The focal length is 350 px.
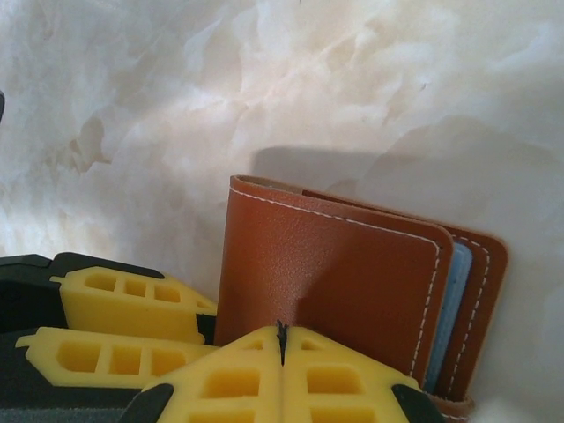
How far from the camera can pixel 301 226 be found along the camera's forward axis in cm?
9.5

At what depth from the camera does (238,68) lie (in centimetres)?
12.4

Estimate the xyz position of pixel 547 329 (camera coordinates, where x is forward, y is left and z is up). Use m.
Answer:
(0.079, -0.061, -0.026)

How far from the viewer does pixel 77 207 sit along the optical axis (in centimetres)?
20.5

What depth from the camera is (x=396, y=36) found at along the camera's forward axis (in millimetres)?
92

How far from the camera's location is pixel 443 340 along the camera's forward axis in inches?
3.38

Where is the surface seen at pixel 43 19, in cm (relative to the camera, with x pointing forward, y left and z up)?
(20.6, 14.3, 11.7)

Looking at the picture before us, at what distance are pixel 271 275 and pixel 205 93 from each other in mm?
77

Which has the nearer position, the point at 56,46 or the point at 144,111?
the point at 144,111

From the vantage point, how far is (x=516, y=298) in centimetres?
8.2

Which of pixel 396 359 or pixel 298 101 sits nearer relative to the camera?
pixel 396 359

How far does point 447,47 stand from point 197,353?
0.110 metres

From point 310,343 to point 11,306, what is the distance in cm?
9.4

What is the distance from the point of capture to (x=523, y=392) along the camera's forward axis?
8.3 centimetres

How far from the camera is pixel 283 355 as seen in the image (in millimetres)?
74

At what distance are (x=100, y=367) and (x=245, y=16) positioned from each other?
11.8 cm

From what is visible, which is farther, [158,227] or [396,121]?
[158,227]
